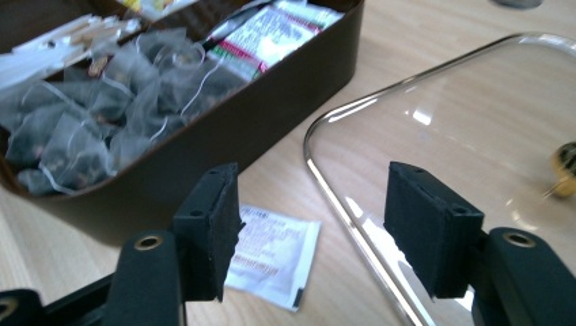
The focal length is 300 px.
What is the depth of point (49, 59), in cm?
20.7
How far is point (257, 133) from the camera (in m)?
0.19
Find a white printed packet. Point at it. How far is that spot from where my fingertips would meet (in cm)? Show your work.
Where the fingertips would meet: at (310, 180), depth ≈ 11.2 cm
White printed packet: at (269, 270), depth ≈ 16.0 cm
Forward = object depth - fingertip depth = 16.0 - 11.2 = 4.8 cm
Right of the fingertips ≈ -1.9 cm
Down from the fingertips ≈ 5.2 cm
Distance = sqrt(forward^2 + right^2 + down^2) = sqrt(4.8^2 + (-1.9)^2 + 5.2^2) = 7.3 cm
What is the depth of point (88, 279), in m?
0.17
